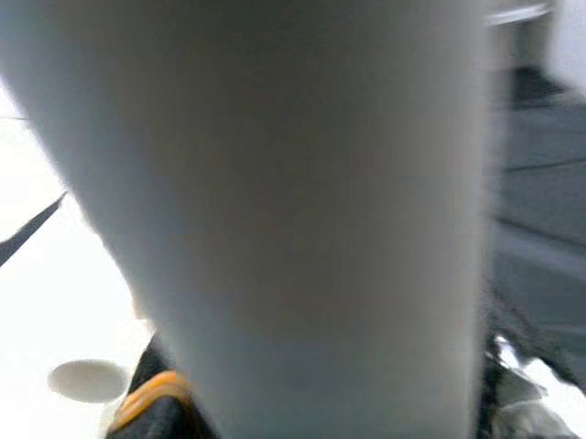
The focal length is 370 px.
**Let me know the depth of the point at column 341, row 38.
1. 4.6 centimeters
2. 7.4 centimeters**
1

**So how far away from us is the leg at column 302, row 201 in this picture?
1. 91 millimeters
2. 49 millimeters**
2

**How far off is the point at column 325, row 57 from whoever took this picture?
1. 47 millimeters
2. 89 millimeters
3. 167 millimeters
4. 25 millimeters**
1

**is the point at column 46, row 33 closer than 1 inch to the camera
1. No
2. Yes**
1

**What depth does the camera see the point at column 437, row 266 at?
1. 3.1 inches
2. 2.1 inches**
2

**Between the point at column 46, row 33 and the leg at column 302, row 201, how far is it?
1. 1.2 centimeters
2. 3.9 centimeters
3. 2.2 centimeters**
2

